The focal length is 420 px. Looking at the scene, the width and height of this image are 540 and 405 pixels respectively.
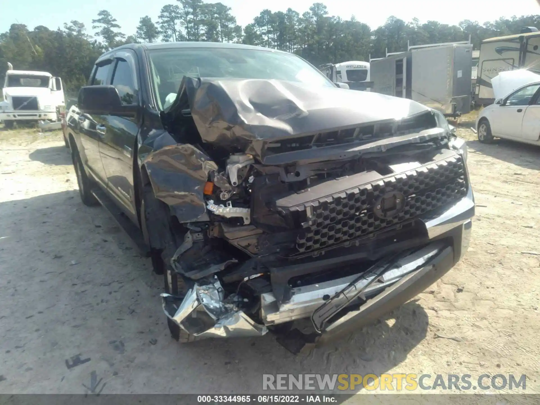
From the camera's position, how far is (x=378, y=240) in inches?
99.0

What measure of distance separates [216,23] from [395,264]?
53.9 m

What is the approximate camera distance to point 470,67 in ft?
48.5

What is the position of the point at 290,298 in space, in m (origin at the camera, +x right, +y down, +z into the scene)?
(0.10, 0.48, 2.13)

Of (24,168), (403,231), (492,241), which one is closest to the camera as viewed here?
(403,231)

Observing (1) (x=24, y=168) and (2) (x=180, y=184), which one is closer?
(2) (x=180, y=184)

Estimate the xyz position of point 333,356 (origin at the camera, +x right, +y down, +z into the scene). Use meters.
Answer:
(0.41, 0.99, 2.71)

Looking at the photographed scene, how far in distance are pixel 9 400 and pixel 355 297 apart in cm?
205

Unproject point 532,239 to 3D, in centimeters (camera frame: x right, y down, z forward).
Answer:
(260, 36, 420)

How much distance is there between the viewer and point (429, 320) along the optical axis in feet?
9.89

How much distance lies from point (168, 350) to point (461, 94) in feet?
47.4

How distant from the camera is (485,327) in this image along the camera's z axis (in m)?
2.90

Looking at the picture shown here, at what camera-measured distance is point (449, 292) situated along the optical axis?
335cm

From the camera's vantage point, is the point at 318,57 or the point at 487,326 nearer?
the point at 487,326

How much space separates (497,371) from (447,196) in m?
1.07

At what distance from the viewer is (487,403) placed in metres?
2.29

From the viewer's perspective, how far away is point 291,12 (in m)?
54.0

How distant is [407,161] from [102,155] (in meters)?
2.99

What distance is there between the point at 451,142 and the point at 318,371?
1.78 metres

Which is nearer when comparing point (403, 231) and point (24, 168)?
point (403, 231)

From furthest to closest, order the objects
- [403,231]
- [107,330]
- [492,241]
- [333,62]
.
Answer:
[333,62]
[492,241]
[107,330]
[403,231]

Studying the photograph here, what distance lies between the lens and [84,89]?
10.4 ft

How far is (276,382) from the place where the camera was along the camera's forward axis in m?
2.53
